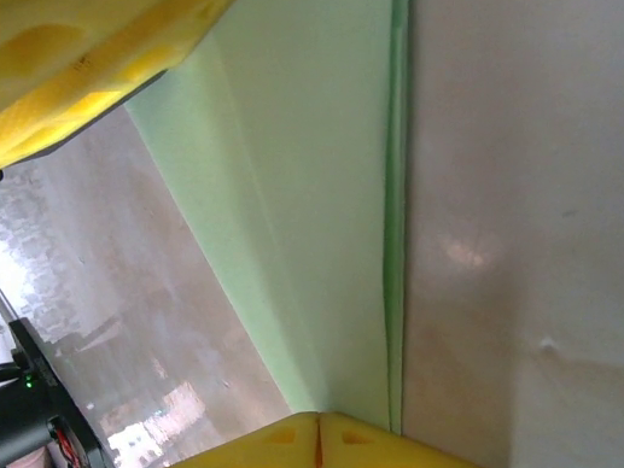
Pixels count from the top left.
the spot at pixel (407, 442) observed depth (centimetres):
7.4
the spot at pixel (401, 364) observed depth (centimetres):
7.2
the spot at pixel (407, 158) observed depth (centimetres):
6.0
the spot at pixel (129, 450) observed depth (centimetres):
25.8
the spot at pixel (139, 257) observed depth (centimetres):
14.5
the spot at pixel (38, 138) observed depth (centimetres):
8.4
